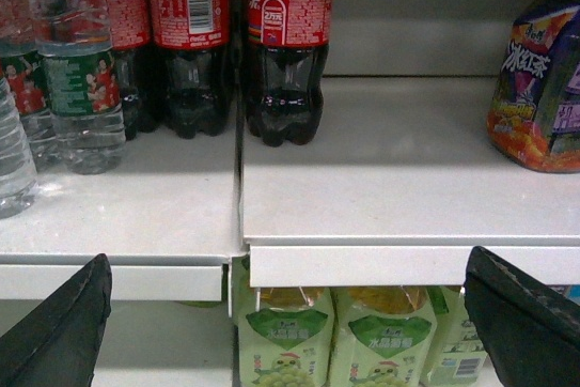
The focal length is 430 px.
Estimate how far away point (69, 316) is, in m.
0.079
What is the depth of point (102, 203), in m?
0.371
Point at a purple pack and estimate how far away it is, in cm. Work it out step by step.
Position in the image: (543, 84)
Edge pixels: (533, 3), (533, 170)
Apparent size = 170 - 3 = 167 px
True size: about 15.0 cm
Depth = focal length * true size / apparent size = 430 * 15.0 / 167 = 38.6 cm
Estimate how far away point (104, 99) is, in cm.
38.0
